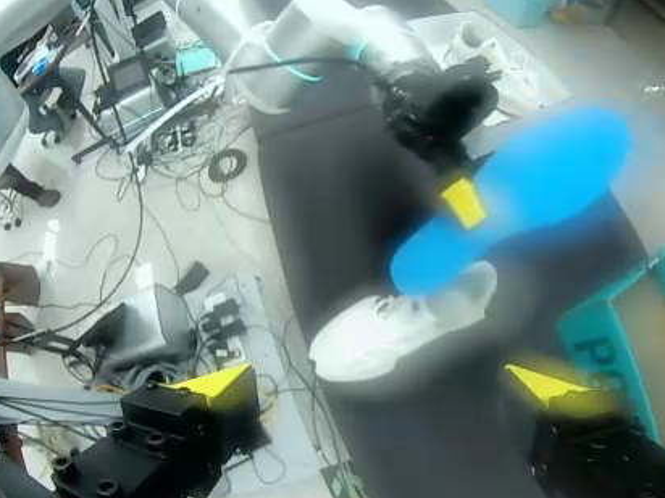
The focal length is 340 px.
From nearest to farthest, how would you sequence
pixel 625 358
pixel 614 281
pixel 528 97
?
pixel 625 358
pixel 614 281
pixel 528 97

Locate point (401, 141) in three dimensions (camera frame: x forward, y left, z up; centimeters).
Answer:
(32.7, -6.7, 10.9)

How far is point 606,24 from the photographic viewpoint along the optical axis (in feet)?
6.649

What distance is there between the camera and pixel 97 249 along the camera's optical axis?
156.9cm

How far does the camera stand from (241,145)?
1.667m

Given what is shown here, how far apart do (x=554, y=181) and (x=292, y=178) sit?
500 mm

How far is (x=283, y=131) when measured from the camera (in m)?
0.692

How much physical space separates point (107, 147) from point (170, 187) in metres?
0.787

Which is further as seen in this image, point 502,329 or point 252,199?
point 252,199

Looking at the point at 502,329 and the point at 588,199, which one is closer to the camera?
the point at 588,199

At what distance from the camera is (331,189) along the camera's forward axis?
2.046 ft

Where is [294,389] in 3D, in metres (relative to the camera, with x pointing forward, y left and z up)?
(1.143, 0.147, -0.498)

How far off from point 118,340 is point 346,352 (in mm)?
983

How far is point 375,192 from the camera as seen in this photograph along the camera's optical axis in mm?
610

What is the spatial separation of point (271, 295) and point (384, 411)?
91.8 cm

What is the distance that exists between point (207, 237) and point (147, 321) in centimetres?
55.5

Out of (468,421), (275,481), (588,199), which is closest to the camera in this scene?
(588,199)

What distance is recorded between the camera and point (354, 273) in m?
0.558

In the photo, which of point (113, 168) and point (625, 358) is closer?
point (625, 358)

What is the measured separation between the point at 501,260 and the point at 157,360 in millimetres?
1129

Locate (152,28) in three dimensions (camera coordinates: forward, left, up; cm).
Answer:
(166.6, 125.2, 142.1)

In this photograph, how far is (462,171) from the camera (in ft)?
0.913

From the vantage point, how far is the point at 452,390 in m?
0.469
